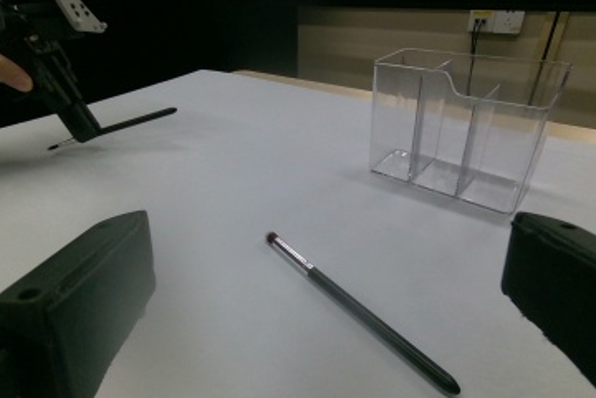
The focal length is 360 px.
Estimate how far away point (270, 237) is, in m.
0.261
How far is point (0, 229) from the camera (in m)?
0.298
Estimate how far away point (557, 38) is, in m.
1.171
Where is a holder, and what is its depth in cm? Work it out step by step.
Position in the image: (464, 103)
Edge pixels: (372, 122), (543, 139)
Size in the image = sqrt((543 - 372)**2 + (139 - 122)**2) = 172 px
True size ~ 12.7 cm
Depth = focal length * true size / size in the image = 360 * 12.7 / 172 = 26.6 cm
